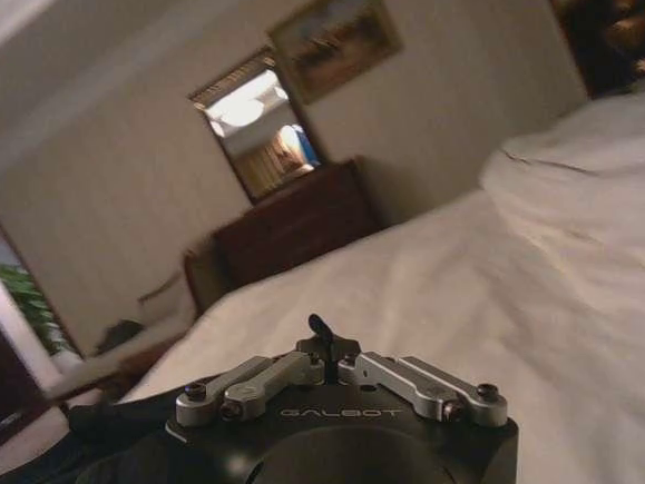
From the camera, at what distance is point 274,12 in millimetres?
3098

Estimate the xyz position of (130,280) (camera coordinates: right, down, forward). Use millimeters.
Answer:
(-1695, 347, 3782)

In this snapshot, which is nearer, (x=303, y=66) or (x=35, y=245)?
(x=303, y=66)

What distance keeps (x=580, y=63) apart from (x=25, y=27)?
11.039ft

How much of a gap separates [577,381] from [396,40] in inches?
119.94

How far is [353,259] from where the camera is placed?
1226mm

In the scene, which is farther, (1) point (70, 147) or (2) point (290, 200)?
(1) point (70, 147)

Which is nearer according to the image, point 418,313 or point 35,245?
point 418,313

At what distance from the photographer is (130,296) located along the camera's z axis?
3817 millimetres

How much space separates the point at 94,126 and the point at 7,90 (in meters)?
0.662

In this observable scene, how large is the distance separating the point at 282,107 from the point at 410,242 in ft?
7.781

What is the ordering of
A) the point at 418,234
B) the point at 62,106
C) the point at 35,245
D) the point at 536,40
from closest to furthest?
the point at 418,234
the point at 536,40
the point at 62,106
the point at 35,245

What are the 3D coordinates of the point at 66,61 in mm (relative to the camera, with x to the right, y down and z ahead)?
(-1804, -1273, 2992)

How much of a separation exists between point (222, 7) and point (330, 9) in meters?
0.791

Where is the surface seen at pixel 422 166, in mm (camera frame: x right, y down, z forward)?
(725, -548, 3203)

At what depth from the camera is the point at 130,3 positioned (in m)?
2.789

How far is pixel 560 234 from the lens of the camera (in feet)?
2.428

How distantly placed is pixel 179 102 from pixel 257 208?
1150 mm

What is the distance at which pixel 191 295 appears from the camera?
2954mm

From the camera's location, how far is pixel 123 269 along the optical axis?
3.770 metres

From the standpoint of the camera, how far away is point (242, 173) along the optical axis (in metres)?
3.387

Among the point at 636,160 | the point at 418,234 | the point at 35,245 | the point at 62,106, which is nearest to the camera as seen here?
the point at 636,160

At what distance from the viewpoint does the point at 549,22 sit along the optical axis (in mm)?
2863
